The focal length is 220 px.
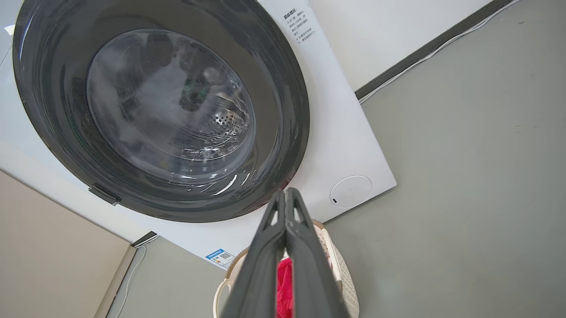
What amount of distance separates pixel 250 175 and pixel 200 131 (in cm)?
14.2

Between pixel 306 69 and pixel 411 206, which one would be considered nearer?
pixel 306 69

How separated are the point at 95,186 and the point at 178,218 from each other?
0.181 m

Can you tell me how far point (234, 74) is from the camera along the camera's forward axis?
1.132 ft

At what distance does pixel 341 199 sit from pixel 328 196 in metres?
0.037

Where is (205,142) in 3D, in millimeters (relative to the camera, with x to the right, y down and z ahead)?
(-170, -36, 472)

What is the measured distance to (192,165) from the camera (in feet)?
1.600

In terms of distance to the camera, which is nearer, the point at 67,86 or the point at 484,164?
the point at 67,86

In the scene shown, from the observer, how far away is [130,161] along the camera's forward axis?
45.6cm

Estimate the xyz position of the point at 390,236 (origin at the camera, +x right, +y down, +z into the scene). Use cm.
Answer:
(25.5, 18.3, 51.3)

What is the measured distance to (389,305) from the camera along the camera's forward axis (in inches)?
16.57

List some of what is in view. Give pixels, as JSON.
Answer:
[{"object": "laundry basket", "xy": [342, 271]}]

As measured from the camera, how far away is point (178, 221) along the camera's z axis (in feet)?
1.683

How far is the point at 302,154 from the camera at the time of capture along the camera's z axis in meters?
0.423

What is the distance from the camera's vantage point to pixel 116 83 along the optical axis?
0.375 m

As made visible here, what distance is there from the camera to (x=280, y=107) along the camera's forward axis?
1.200 ft

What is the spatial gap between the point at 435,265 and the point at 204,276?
2.319 ft
